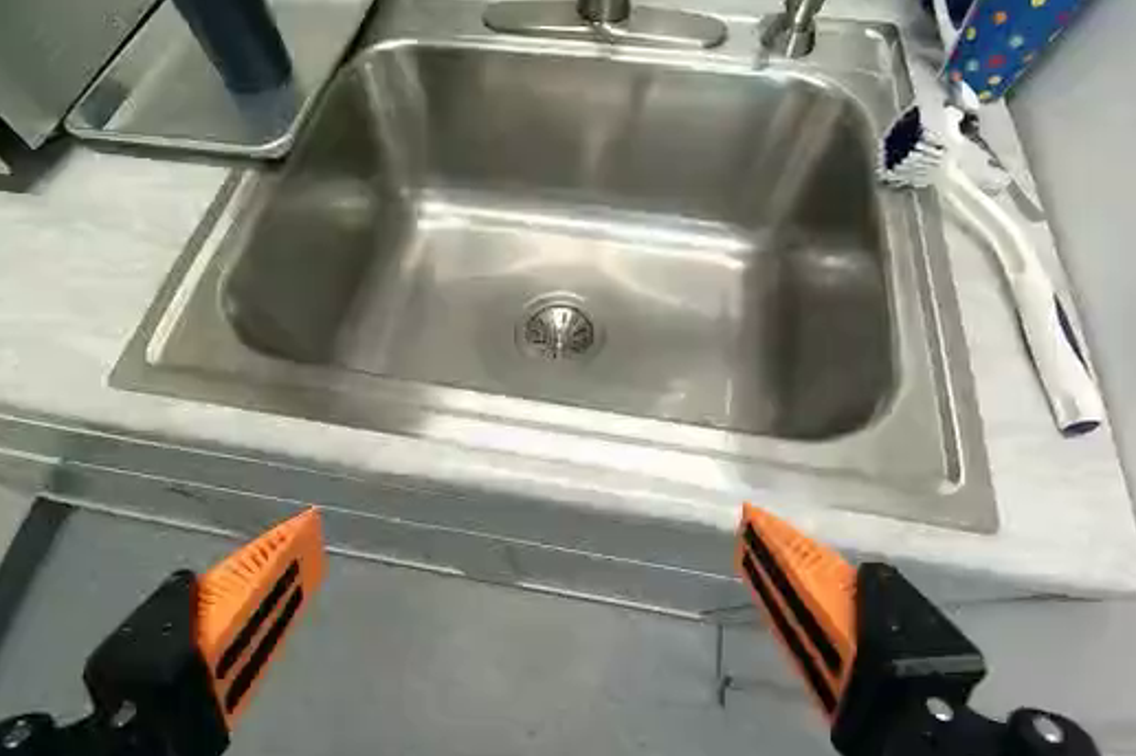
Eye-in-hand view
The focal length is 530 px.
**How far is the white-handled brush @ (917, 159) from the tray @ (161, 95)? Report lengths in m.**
0.712 meters or so.

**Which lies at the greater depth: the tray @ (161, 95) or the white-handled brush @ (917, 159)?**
The tray, I'd say.

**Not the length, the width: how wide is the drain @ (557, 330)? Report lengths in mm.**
Something like 99 millimeters.

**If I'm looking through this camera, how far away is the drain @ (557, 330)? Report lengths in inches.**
Somewhere near 26.1 inches.

